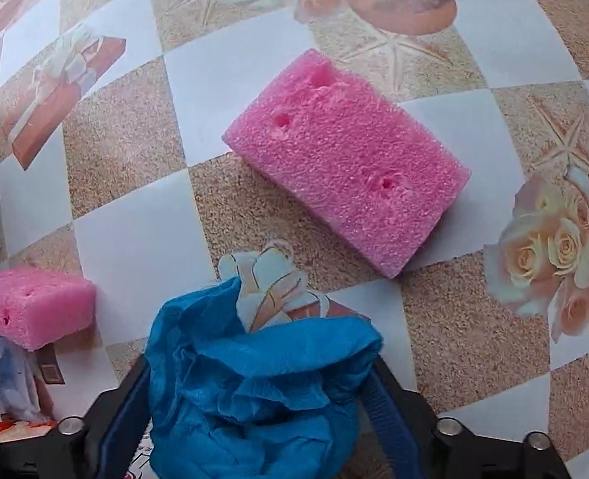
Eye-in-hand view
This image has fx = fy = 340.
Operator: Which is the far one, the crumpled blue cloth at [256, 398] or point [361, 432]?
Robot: That would be point [361, 432].
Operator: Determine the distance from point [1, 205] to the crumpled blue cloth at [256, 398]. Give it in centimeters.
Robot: Approximately 19.1 centimeters.
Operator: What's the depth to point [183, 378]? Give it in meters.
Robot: Looks like 0.092 meters.
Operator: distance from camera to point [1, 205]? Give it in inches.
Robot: Depth: 5.8 inches.
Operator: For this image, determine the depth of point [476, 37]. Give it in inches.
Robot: 4.6 inches.
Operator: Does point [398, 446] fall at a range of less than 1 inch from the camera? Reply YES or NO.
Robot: NO
